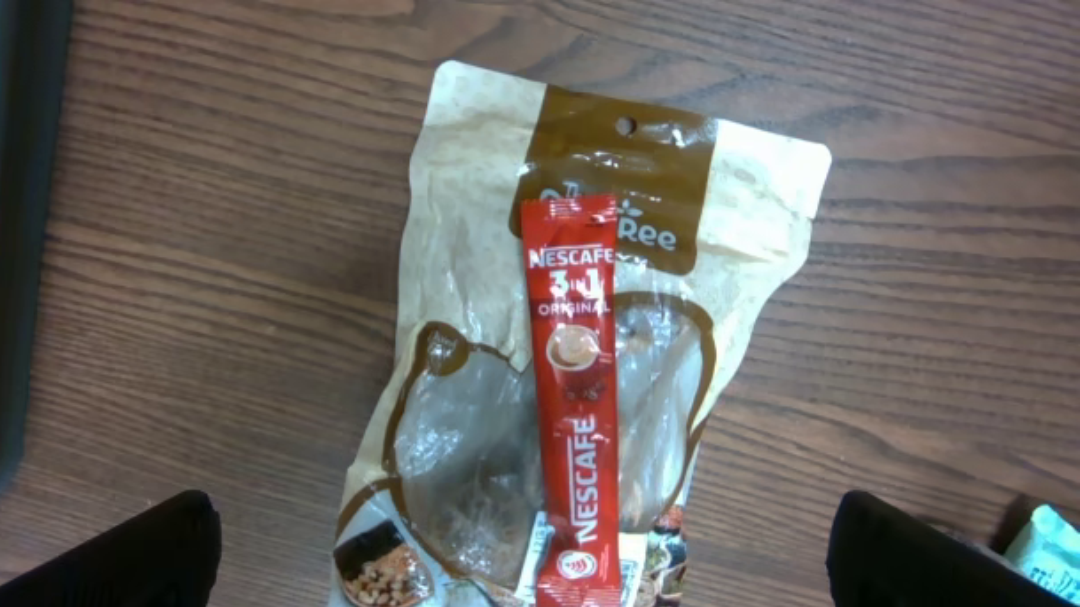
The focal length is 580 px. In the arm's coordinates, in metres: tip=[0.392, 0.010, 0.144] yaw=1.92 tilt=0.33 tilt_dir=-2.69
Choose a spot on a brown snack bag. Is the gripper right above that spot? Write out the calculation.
Brown snack bag: pixel (460, 355)
Where the gripper would land: (523, 369)
Offset right in the image ~ -0.026 m
Offset up in the image ~ 0.003 m
Image right, in the arm's axes = (cos(yaw), sin(yaw)) = (cos(1.92), sin(1.92)) = (-0.342, 0.940)
Image up, in the arm's axes = (-sin(yaw), cos(yaw)) = (-0.940, -0.342)
Move = offset right * image right + offset up * image up = -0.026 * (-0.342, 0.940) + 0.003 * (-0.940, -0.342) = (0.006, -0.025) m
Goal = tip + move = (0.392, 0.010) + (0.006, -0.025) = (0.398, -0.015) m
Length of the move = sqrt(0.006**2 + (-0.025)**2) = 0.026 m
Lined up (within 0.02 m)? 0.026 >= 0.02, so no
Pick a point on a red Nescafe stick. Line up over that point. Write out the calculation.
Red Nescafe stick: pixel (577, 426)
Where the gripper would land: (523, 369)
Offset right in the image ~ 0.019 m
Offset up in the image ~ -0.019 m
Image right, in the arm's axes = (cos(yaw), sin(yaw)) = (cos(1.92), sin(1.92)) = (-0.342, 0.940)
Image up, in the arm's axes = (-sin(yaw), cos(yaw)) = (-0.940, -0.342)
Move = offset right * image right + offset up * image up = 0.019 * (-0.342, 0.940) + (-0.019) * (-0.940, -0.342) = (0.011, 0.024) m
Goal = tip + move = (0.392, 0.010) + (0.011, 0.024) = (0.403, 0.034) m
Length of the move = sqrt(0.011**2 + 0.024**2) = 0.026 m
Lined up already (within 0.02 m)? 0.026 >= 0.02, so no
